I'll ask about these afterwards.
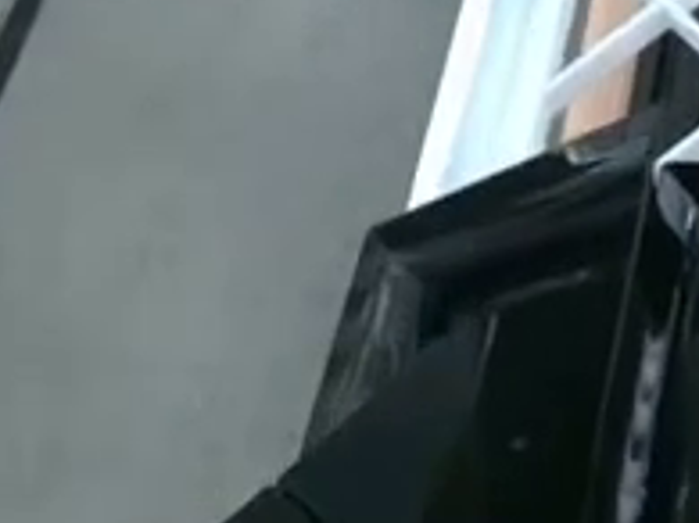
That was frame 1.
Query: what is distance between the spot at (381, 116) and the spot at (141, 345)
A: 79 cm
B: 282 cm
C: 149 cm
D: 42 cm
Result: D
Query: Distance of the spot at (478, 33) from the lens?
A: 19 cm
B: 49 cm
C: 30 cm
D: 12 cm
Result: A
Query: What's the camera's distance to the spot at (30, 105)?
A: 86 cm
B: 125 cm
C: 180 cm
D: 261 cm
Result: C
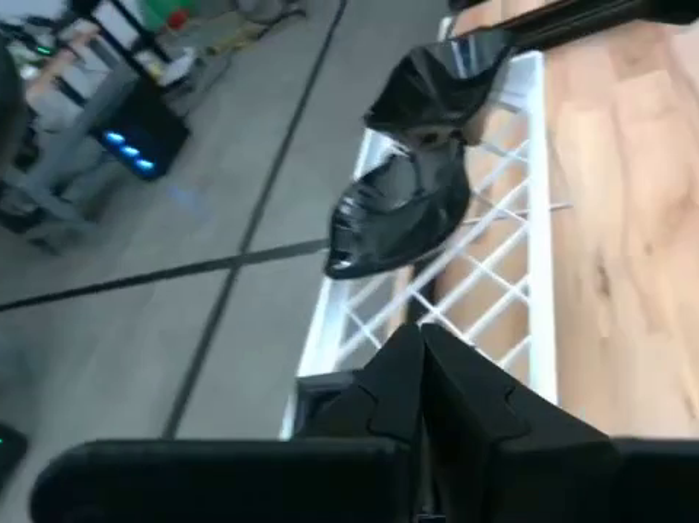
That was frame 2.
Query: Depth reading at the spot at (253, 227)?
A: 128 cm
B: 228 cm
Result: B
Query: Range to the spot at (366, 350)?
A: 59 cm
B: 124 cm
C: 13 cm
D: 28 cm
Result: D
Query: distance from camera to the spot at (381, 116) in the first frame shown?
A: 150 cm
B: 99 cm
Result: A
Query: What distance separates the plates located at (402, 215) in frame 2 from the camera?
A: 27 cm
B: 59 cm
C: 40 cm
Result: A
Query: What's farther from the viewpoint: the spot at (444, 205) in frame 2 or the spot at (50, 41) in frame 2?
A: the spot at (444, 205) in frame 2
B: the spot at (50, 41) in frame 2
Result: B
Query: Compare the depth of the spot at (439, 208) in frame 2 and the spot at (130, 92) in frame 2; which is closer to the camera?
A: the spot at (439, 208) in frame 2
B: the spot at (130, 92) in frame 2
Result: A
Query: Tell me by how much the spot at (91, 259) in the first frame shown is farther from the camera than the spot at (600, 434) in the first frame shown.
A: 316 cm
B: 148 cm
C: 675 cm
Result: B
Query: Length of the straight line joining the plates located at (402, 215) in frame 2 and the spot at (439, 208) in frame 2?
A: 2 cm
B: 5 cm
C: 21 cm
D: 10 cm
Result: A
